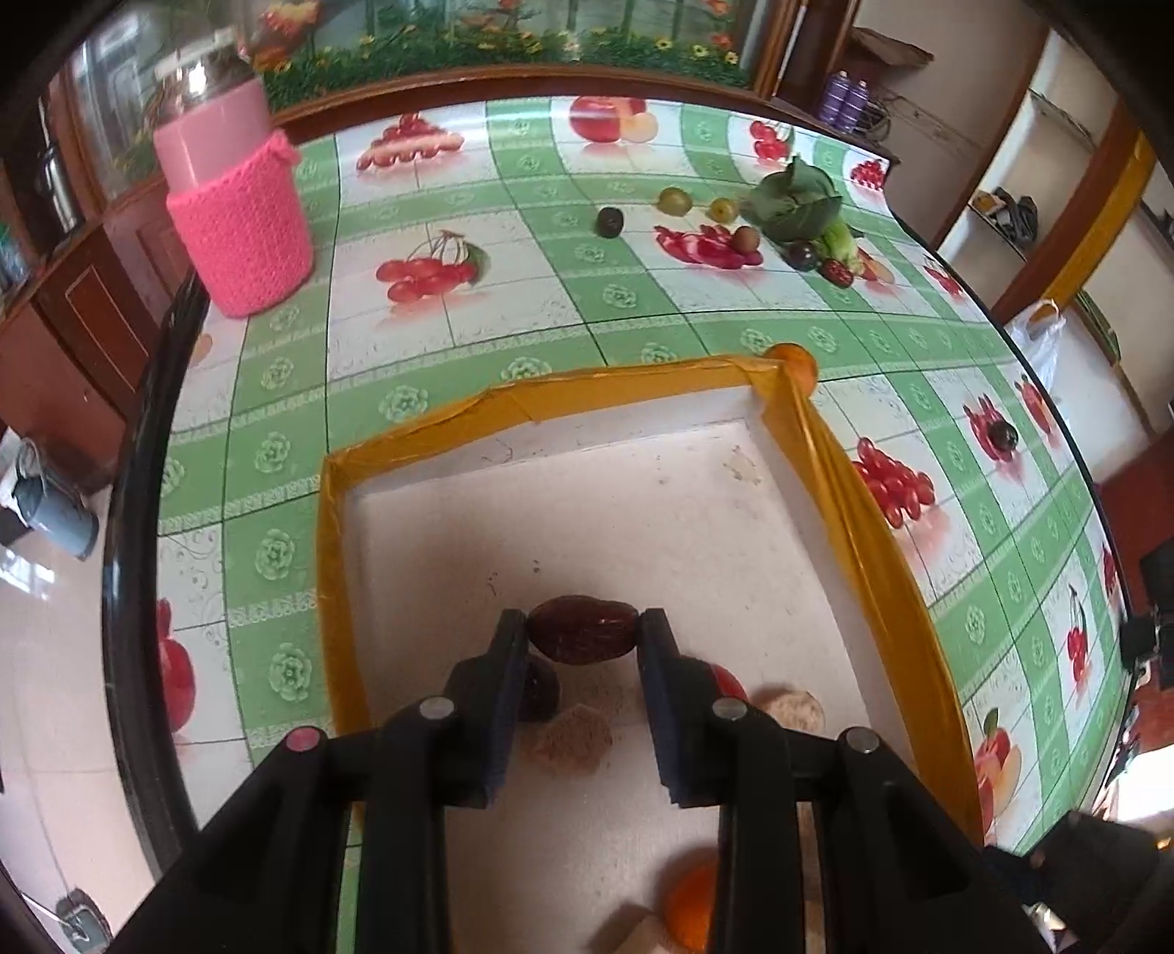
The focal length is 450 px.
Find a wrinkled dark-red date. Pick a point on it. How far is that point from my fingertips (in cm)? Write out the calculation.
Where the fingertips would meet: pixel (579, 622), depth ≈ 13.1 cm
Wrinkled dark-red date: pixel (577, 630), depth ≈ 11.3 cm
Ahead = object depth - fingertip depth = 11.3 - 13.1 = -1.8 cm
Right of the fingertips ≈ 0.0 cm
Down from the fingertips ≈ -0.3 cm
Straight-line distance = √(ahead² + right² + down²) = √((-1.8)² + 0.0² + (-0.3)²) = 1.8 cm
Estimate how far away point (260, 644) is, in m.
0.137
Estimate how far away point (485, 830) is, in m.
0.120
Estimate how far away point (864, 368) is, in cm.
24.5
